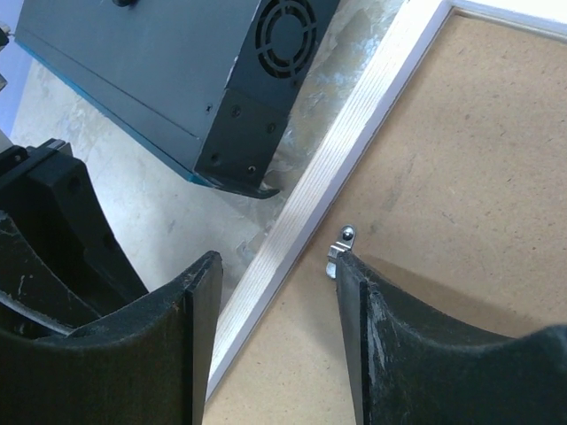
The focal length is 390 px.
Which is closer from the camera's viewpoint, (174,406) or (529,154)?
(174,406)

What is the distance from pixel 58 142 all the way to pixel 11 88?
53.2cm

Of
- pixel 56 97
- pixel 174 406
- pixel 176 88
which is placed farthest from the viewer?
pixel 56 97

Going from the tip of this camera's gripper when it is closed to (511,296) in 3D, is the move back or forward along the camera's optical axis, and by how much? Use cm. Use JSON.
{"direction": "back", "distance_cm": 3.1}

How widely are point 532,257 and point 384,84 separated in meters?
0.078

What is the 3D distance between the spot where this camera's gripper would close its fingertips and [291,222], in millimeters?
22

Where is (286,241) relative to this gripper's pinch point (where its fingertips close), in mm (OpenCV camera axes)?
(3, -5, 17)

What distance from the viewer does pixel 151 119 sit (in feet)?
0.684

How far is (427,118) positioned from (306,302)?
0.089m

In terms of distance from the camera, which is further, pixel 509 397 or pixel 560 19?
pixel 560 19

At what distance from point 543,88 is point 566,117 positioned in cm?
1.2

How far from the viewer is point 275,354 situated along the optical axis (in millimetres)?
172

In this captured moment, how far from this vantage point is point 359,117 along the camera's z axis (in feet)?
0.495

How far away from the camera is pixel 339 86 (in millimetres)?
183

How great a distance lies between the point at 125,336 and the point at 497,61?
0.138 m

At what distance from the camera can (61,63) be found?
0.321 metres

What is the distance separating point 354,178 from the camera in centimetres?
15.9

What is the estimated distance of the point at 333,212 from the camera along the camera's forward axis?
163mm

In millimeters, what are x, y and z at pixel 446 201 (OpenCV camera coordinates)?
(57, -4, 134)

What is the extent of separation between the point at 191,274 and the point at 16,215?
90mm

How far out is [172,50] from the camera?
0.205 meters

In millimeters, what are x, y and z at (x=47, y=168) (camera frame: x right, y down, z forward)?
(-97, -18, 156)

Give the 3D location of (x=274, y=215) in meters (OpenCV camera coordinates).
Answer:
(-0.005, 0.002, 0.200)

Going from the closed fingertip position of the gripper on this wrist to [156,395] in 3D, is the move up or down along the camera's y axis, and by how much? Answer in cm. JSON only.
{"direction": "down", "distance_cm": 1.7}

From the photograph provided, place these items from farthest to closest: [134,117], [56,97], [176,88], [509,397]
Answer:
[56,97], [134,117], [176,88], [509,397]

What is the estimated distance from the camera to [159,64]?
0.213 meters

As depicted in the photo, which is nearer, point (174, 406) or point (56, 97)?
point (174, 406)
